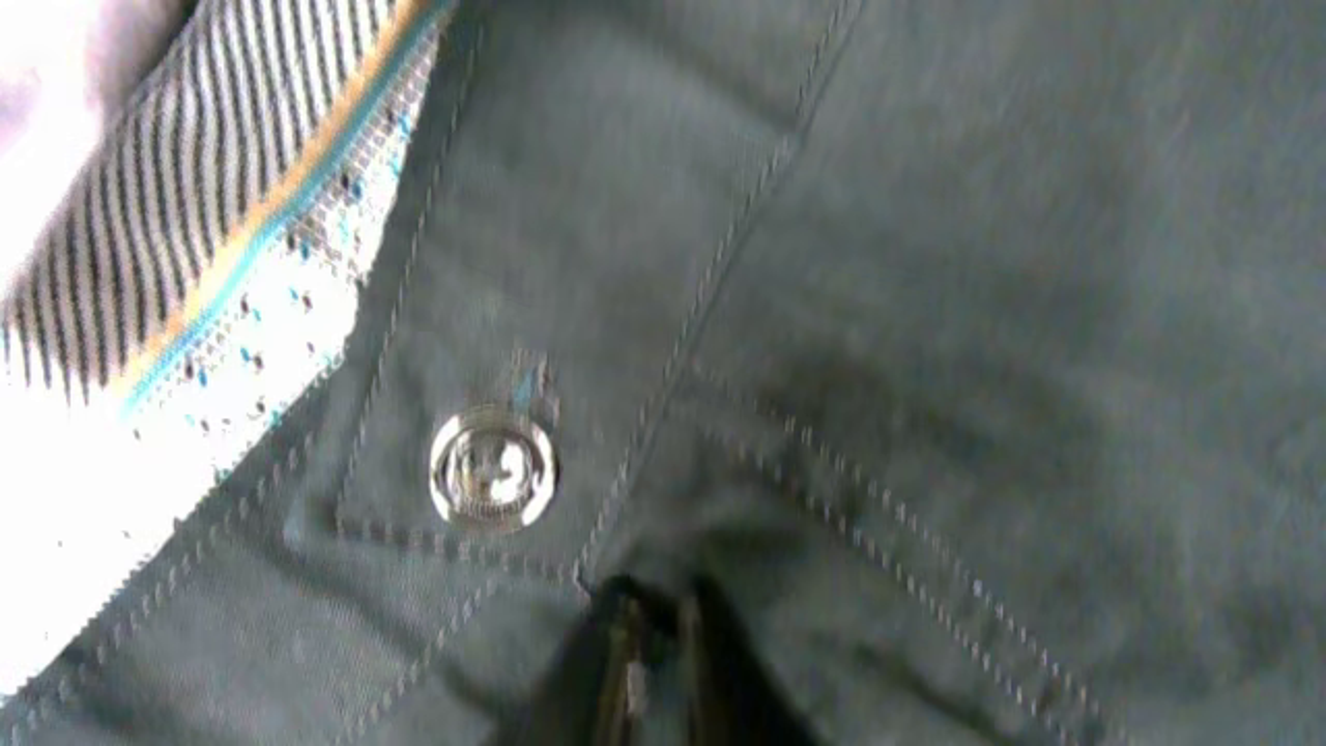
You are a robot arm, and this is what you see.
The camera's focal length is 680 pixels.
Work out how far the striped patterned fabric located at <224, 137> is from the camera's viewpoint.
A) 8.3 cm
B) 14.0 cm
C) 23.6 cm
A)
